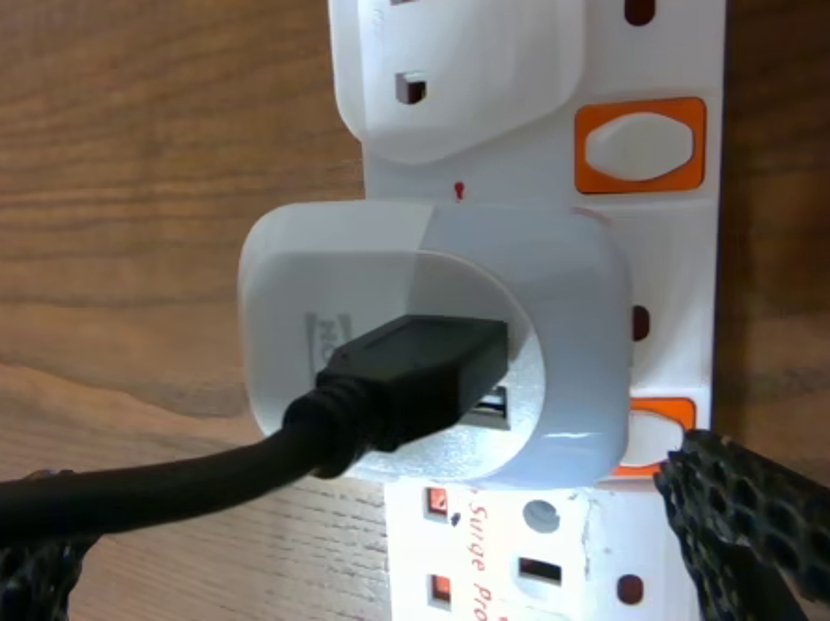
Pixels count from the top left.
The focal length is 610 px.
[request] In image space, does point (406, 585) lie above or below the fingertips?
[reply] below
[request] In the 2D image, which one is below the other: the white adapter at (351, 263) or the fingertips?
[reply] the fingertips
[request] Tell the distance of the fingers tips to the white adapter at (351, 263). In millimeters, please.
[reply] 38
